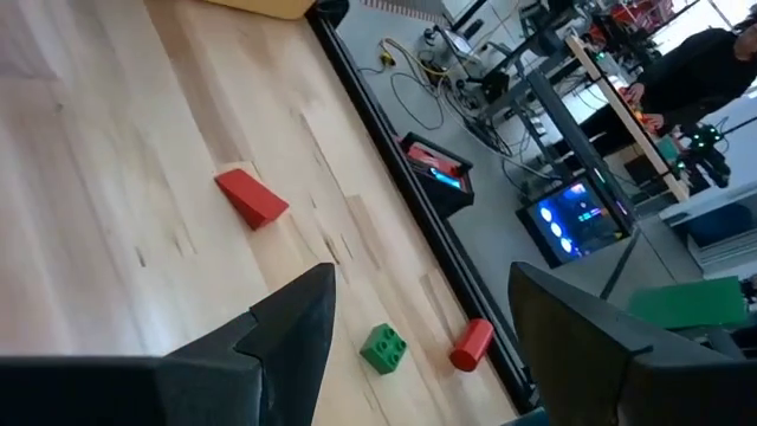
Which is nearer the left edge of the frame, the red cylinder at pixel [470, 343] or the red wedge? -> the red wedge
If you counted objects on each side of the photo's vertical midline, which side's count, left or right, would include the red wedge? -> left
